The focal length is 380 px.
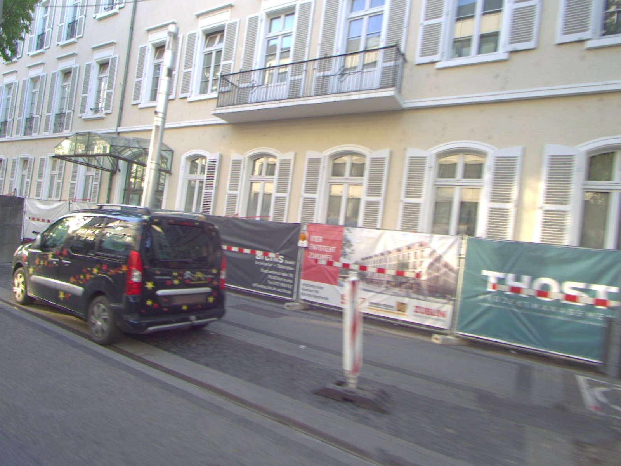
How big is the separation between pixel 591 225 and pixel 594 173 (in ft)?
3.05

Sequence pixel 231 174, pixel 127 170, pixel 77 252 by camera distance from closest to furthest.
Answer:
pixel 77 252
pixel 231 174
pixel 127 170

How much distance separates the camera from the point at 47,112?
57.7ft

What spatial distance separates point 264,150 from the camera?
432 inches

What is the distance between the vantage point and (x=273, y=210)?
10.6 m

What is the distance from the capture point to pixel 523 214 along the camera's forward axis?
7614 mm

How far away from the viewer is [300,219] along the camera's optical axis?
10.1 meters

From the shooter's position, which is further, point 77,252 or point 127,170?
point 127,170

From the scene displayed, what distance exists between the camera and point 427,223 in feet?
28.0

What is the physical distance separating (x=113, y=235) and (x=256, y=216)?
6.17 m

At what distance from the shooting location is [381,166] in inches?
357

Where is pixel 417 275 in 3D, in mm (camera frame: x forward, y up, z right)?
(7721, -817, 2144)

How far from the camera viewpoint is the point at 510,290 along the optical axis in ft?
22.8

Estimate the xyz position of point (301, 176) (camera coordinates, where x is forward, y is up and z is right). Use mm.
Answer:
(10266, 1459, -236)

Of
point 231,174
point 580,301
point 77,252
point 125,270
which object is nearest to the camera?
point 125,270

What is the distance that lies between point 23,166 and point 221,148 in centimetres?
1378

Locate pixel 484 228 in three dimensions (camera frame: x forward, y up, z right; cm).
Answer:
(790, 8, 354)

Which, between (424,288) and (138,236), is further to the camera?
(424,288)

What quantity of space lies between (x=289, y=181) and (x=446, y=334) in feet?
17.4

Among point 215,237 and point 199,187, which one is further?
point 199,187

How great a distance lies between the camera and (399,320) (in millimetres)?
8503

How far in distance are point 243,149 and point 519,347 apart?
332 inches

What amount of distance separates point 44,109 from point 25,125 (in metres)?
2.05
